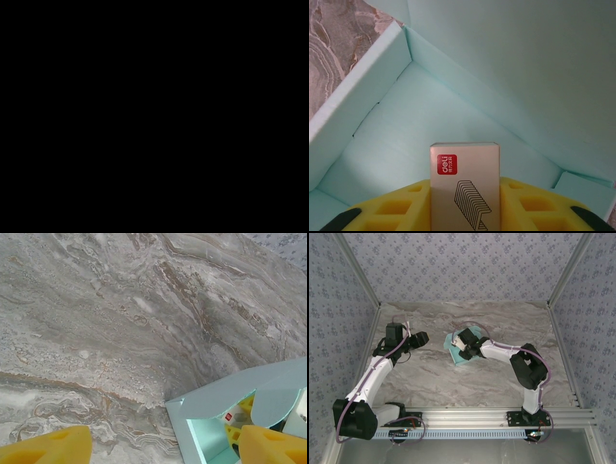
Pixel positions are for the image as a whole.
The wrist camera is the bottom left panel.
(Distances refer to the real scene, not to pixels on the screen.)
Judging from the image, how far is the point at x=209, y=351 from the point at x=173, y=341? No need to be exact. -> My estimate is 7 cm.
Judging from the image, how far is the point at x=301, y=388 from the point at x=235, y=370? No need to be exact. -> My estimate is 21 cm.
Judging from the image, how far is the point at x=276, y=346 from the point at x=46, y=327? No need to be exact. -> My estimate is 45 cm.
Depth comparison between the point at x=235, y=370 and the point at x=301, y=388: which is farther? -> It would be the point at x=235, y=370.
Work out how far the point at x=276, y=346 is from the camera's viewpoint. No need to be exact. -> It's 49 cm away.
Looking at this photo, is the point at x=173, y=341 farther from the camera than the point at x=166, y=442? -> Yes.
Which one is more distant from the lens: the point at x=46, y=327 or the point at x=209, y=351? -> The point at x=209, y=351, I'd say.
